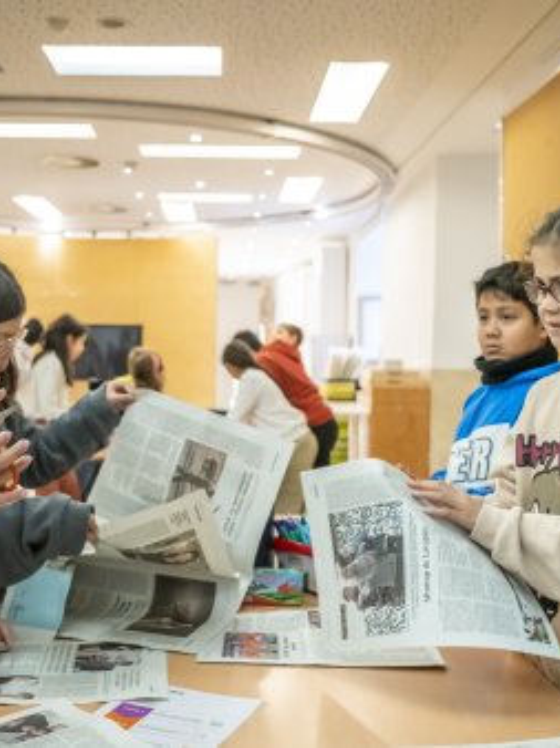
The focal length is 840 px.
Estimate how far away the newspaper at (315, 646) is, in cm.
134.5
